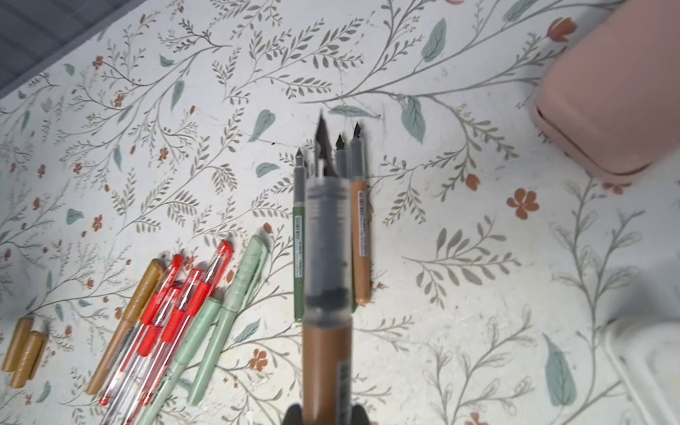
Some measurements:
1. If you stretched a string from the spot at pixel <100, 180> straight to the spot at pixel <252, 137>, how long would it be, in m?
0.201 meters
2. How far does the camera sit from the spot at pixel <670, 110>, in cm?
16.1 centimeters
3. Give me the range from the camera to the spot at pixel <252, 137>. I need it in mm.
292 millimeters
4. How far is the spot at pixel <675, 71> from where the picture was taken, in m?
0.164 meters
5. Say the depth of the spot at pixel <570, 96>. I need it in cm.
17.8 centimeters
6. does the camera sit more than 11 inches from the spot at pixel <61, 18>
yes
